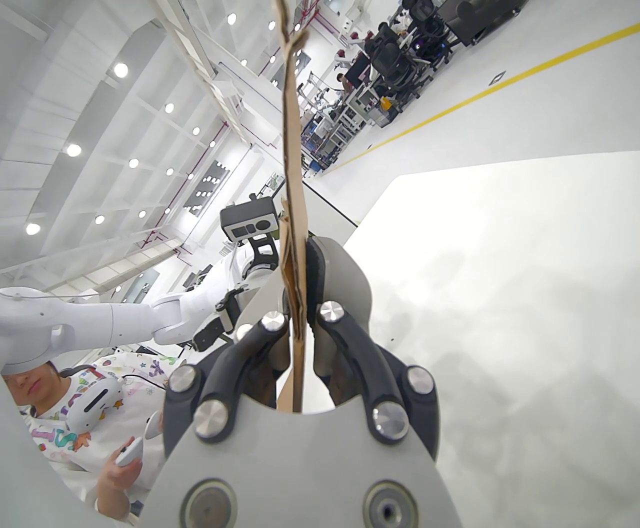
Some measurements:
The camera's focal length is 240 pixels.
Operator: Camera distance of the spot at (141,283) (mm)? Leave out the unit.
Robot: 5730
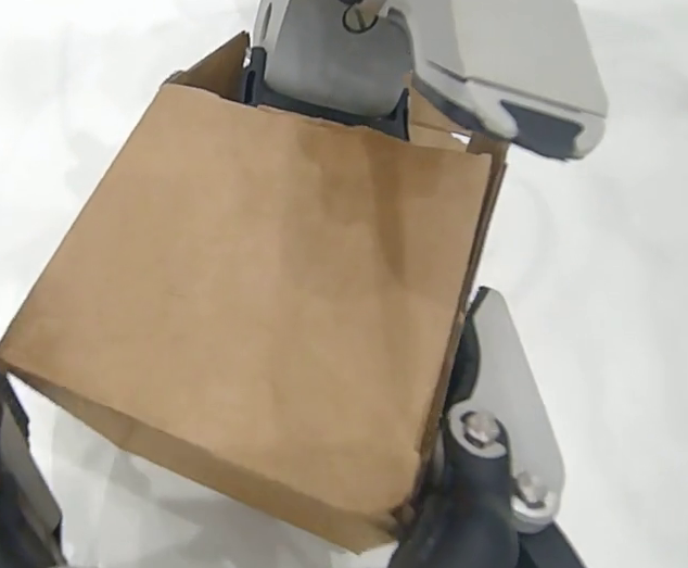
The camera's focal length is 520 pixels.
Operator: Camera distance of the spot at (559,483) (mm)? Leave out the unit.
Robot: 92
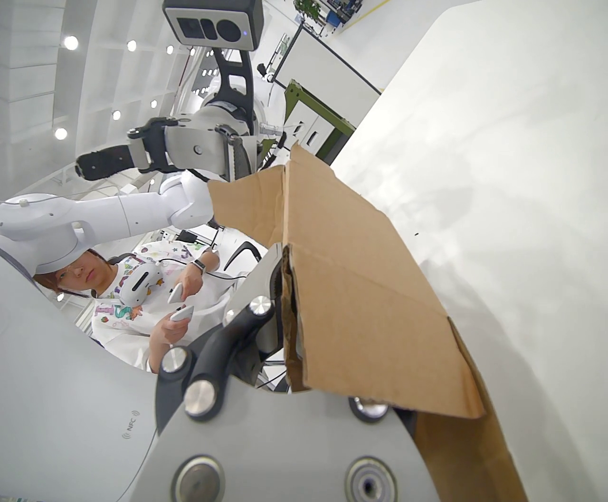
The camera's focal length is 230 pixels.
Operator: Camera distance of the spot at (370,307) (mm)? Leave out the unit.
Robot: 77
